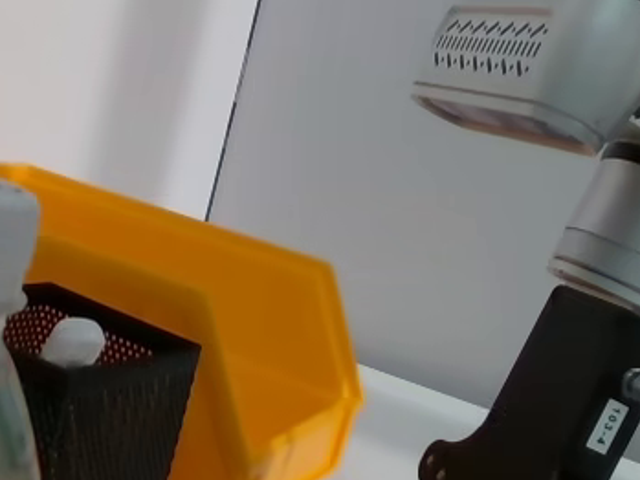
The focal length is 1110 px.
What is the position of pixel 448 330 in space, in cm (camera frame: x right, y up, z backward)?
(9.9, -7.0, -85.6)

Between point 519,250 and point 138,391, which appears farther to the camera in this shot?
point 519,250

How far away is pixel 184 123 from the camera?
2.672ft

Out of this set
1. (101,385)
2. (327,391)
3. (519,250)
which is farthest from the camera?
(519,250)

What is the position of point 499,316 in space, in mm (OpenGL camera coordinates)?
(136, -58, -843)

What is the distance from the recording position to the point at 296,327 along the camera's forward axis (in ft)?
1.78

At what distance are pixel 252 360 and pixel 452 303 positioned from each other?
1.083 feet

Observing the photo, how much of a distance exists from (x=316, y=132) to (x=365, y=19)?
0.09 metres

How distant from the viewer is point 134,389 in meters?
0.35

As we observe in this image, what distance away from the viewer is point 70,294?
411 millimetres

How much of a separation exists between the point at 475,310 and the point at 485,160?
11.5cm

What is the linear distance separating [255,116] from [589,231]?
0.54 meters

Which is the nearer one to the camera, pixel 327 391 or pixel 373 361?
pixel 327 391

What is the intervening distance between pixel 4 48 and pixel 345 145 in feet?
1.03

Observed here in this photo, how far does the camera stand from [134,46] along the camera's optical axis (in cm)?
72.1

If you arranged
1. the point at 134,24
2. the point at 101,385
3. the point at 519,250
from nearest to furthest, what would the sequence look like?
the point at 101,385 → the point at 134,24 → the point at 519,250

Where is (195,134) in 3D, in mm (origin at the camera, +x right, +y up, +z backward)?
(-92, 78, -834)

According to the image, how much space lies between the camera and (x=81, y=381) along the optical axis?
330 mm

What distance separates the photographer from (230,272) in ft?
1.82

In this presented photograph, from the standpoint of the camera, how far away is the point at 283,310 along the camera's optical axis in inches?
21.45

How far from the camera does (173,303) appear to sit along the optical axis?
1.368 ft

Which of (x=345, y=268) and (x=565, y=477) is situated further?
(x=345, y=268)

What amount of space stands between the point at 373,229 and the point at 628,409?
521mm
